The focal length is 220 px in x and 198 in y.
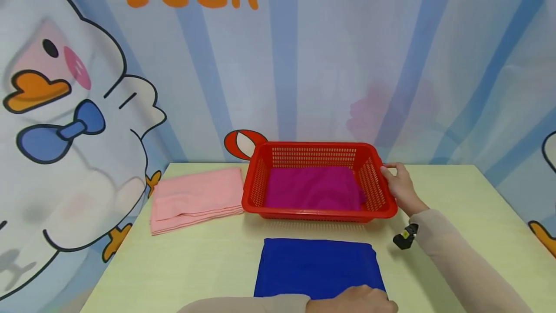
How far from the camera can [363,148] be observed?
64.5 centimetres

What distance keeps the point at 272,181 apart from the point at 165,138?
36.3 centimetres

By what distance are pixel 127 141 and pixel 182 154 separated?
0.193 metres

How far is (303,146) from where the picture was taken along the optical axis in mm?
682

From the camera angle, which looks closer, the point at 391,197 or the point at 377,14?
the point at 377,14

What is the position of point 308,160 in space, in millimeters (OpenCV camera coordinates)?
(92, 13, 703)

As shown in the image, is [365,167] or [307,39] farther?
[365,167]

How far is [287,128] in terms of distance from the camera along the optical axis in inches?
25.40

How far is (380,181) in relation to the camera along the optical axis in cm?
56.2

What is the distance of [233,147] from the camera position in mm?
713

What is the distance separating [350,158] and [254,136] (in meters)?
0.308

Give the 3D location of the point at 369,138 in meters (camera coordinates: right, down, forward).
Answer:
(0.270, -0.059, 0.665)

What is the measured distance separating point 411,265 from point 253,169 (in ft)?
1.421

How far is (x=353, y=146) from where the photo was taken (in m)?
0.656

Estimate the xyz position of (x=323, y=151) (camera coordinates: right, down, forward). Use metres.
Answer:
(0.140, -0.018, 0.705)

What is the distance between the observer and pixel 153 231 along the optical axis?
1.869ft

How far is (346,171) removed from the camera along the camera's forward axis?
26.18 inches

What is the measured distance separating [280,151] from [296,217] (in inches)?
9.97

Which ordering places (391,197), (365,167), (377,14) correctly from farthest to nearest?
1. (365,167)
2. (391,197)
3. (377,14)

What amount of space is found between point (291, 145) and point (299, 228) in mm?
263

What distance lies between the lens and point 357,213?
498 mm

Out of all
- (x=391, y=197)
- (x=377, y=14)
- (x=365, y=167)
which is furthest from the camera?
(x=365, y=167)

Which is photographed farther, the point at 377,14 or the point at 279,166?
the point at 279,166
